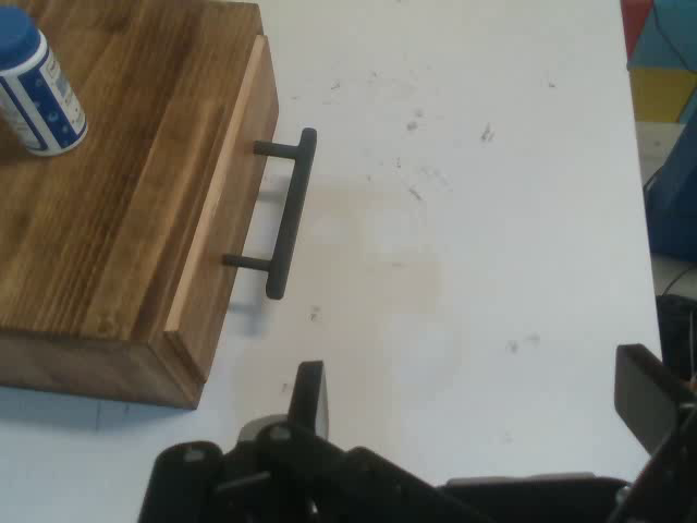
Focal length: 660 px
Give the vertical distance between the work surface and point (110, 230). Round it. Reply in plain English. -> Point (110, 230) is 13 cm above the work surface.
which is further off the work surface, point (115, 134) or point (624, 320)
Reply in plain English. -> Of point (115, 134) and point (624, 320), point (115, 134) is higher.
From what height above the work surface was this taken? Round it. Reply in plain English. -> The camera is 54 cm above the work surface.
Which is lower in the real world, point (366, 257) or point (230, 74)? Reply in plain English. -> The one that's lower is point (366, 257).
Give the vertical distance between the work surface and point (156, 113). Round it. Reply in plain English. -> Point (156, 113) is 13 cm above the work surface.
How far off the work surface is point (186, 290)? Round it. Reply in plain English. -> Measured up from the work surface, point (186, 290) is at 12 cm.
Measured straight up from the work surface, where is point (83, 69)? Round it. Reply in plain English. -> Point (83, 69) is 13 cm above the work surface.
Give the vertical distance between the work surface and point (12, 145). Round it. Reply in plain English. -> Measured up from the work surface, point (12, 145) is at 14 cm.
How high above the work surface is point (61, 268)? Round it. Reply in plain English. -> Point (61, 268) is 13 cm above the work surface.
